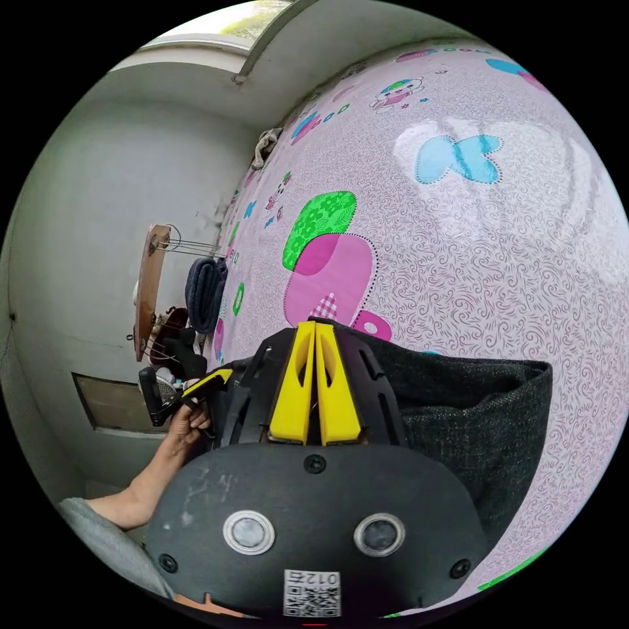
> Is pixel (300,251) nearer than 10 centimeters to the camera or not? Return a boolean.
False
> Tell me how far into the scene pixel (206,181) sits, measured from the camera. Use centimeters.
~93.3 centimeters
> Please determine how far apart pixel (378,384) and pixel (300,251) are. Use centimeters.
~20.6 centimeters
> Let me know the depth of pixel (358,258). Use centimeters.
~15.7 centimeters
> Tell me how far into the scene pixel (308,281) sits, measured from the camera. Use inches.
~8.2 inches
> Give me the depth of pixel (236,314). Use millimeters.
~412 millimeters
